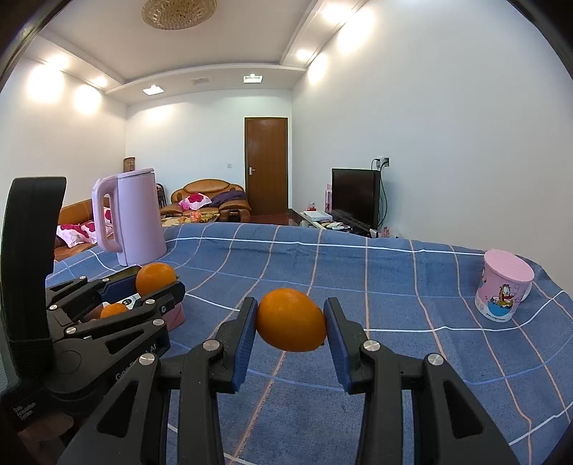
Which one's nearer, pixel column 332, row 205 or the tin at pixel column 175, row 318?
Answer:
That's the tin at pixel column 175, row 318.
Which one's nearer, pixel column 112, row 190 or pixel column 326, row 126?
Answer:
That's pixel column 112, row 190.
Which one's nearer, pixel column 171, row 209 or pixel column 425, row 249?
Answer:
That's pixel column 425, row 249.
Quick one: depth of pixel column 278, row 199?
Answer:
Estimated at 451 centimetres.
Please tell me the depth of pixel column 238, row 118 as seen from the camera.
Answer:
378 centimetres.
